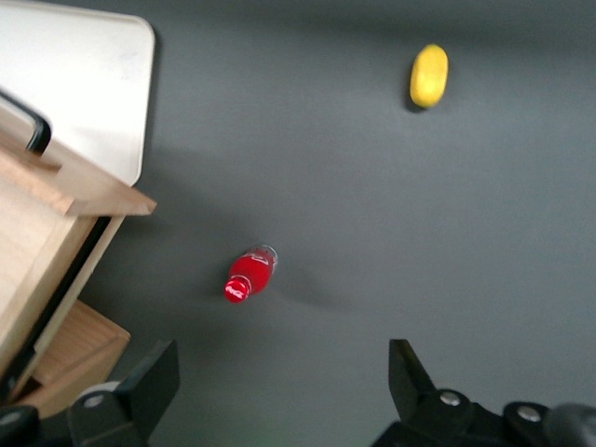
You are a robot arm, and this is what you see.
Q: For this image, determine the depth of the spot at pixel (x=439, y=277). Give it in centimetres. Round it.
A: 58
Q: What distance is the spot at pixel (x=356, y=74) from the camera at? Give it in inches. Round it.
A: 22
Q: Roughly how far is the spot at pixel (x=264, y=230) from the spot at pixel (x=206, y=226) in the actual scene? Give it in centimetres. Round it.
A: 10
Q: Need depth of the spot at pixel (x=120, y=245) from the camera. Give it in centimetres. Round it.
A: 59
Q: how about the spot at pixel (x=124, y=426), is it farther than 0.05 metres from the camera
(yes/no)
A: yes
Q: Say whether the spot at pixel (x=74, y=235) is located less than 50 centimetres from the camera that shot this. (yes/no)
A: yes
